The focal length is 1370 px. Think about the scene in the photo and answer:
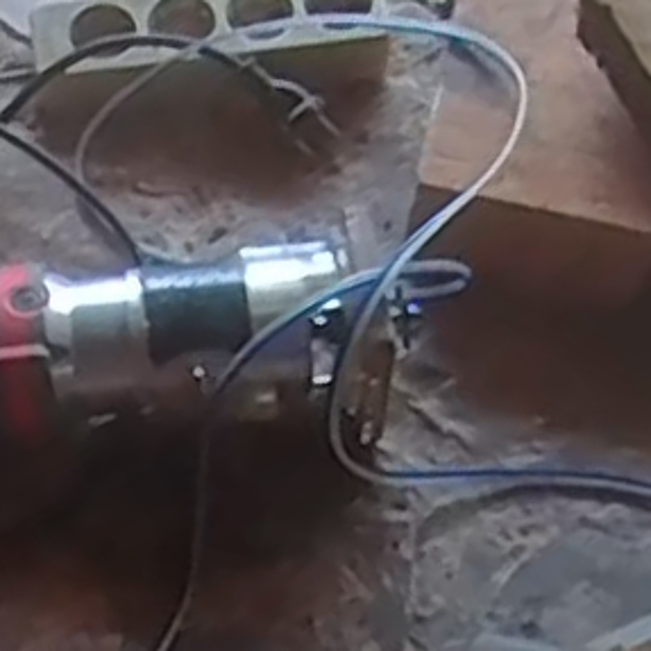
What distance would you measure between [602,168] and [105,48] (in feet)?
0.892

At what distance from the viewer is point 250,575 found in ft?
2.032

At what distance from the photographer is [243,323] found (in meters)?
0.607

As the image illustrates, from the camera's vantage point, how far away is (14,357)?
58.8 centimetres

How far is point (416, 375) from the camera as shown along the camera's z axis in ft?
2.227

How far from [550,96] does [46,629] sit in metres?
0.361

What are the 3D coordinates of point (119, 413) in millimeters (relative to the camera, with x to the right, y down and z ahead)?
(-96, 41, 632)

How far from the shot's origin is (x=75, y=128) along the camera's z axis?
2.428ft

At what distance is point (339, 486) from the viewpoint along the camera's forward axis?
0.645 m

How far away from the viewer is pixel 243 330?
60.6cm

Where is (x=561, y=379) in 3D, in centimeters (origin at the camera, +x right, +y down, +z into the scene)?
(13.4, 3.1, 80.7)

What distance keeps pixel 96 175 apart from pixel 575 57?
255 millimetres

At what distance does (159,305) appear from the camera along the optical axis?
602 mm

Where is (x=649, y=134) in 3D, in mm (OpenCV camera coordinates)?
(155, -92, 686)

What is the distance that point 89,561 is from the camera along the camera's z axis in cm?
61.8
